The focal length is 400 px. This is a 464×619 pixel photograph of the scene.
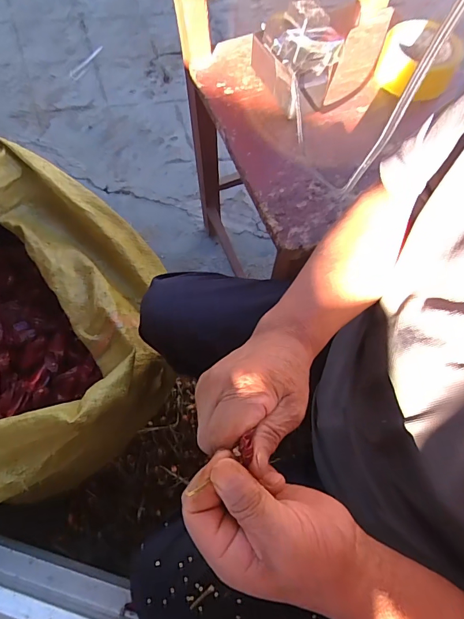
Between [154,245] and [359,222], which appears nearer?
[359,222]

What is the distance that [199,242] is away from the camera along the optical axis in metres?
1.092

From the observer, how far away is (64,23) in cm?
145.7

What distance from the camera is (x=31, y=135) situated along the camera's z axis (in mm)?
1198

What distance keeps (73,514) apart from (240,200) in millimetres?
889

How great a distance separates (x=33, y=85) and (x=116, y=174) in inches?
17.97

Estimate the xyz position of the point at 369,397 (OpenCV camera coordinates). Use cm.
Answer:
(13.0, 8.3, 37.1)

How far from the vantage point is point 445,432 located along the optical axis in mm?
284

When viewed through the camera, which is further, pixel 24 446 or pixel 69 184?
pixel 69 184

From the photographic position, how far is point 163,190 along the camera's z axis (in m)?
1.152

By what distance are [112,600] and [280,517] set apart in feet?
1.415

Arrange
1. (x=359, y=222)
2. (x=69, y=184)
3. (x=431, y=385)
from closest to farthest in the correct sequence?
(x=431, y=385)
(x=359, y=222)
(x=69, y=184)

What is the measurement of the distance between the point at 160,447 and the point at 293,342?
61.4 cm

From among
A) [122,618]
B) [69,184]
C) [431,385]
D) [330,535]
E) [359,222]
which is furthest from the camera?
[69,184]

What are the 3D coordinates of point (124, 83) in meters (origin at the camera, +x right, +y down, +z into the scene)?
(-0.350, -0.738, 1.332)

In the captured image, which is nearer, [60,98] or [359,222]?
[359,222]

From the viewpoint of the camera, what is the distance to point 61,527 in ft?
2.686

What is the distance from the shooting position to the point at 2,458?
1.663ft

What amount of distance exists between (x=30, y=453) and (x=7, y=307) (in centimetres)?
30.5

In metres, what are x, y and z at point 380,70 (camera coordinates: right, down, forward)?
(0.226, -0.362, 0.619)

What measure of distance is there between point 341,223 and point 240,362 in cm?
17.6

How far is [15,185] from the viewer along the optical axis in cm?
63.1

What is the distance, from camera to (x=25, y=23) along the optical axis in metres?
1.406
